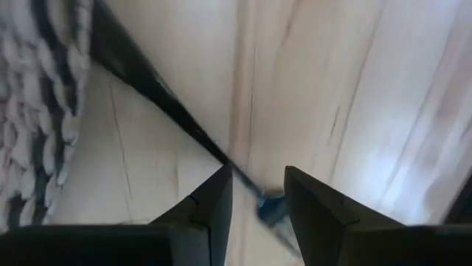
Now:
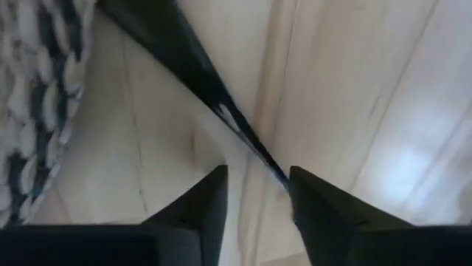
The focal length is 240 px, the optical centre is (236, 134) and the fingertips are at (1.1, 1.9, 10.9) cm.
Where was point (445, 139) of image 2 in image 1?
[406, 140]
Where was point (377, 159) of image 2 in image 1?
[349, 164]
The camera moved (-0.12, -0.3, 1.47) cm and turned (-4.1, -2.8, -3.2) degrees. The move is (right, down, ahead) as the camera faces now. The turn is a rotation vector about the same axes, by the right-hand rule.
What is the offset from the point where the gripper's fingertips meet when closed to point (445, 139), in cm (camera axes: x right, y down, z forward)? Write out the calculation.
Match in image 1: (406, 140)
Lens distortion: small
Corrected for the turn = (406, 140) rotated by (4.1, 2.8, 3.2) degrees = (424, 133)
Disparity in x = 424 − 445 = -21 px
Pixels from centre = 424 − 236 = 188 px
Depth = (focal length × move right − pixels from centre × move ahead) ÷ disparity = (240 × (-0.12) − 188 × 1.47) ÷ (-21) = (-28.8 − 276.36) ÷ (-21) = -305.16 ÷ (-21) = 14.5 cm
Right of the camera ≈ 12.8 cm
Down from the camera ≈ 0.3 cm
Offset = (right, down, depth) − fingertips = (12.8, 0.3, 14.5) − (1.1, 1.9, 10.9) = (11.7, -1.6, 3.6) cm
Is that point where the fingertips would close? no
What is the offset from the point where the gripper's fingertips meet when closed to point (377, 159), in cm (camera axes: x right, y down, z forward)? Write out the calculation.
Match in image 1: (349, 164)
Lens distortion: small, but the parallax is too slight for a reliable depth
Estimated depth ≈ 12.8 cm
Right of the camera = (x − centre x) × depth ÷ focal length = (377 − 236) × 12.8 ÷ 240 = 7.5 cm
Down from the camera = (y − centre y) × depth ÷ focal length = (159 − 134) × 12.8 ÷ 240 = 1.3 cm
Offset = (right, down, depth) − fingertips = (7.5, 1.3, 12.8) − (1.1, 1.9, 10.9) = (6.4, -0.6, 1.9) cm
Is that point where the fingertips would close? no
